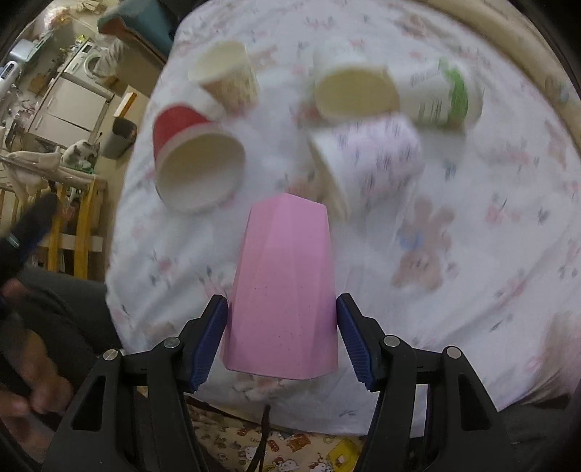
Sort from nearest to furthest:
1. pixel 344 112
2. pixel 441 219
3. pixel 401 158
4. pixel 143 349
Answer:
pixel 401 158
pixel 441 219
pixel 344 112
pixel 143 349

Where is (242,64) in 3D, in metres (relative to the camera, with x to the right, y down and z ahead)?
(-0.039, -0.178, 0.169)

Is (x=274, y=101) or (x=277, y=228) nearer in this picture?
(x=277, y=228)

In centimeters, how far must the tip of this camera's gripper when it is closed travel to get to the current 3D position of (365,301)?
7.3

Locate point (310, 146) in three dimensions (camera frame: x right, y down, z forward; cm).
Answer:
(2.3, -7.4, 16.2)

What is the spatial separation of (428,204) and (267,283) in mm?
147

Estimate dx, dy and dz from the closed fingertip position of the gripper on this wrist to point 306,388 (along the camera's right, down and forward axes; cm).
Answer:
(1.9, 8.3, 2.4)

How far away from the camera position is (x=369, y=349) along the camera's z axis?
7.3cm

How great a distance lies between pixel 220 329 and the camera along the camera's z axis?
101mm

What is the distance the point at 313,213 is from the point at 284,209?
18mm

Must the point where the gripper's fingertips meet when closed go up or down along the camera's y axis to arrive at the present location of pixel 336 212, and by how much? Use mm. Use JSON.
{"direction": "up", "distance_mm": 61}

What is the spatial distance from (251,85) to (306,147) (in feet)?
0.333

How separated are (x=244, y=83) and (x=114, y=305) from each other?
310 mm

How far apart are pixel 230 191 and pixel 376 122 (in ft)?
0.496

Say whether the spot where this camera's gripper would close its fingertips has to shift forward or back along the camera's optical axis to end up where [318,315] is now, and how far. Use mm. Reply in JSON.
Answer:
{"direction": "back", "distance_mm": 22}

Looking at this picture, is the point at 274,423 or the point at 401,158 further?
the point at 274,423

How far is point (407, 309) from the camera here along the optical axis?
0.147 meters

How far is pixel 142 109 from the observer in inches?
46.46

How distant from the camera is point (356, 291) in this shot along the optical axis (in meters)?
0.166

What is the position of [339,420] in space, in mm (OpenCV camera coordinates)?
(52, 162, 149)

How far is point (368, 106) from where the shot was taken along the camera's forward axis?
0.162 meters

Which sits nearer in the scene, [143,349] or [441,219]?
[441,219]

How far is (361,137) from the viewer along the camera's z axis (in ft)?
0.411

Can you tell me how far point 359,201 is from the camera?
13.6 cm

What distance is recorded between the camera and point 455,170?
0.491 feet

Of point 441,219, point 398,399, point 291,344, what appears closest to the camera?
point 398,399
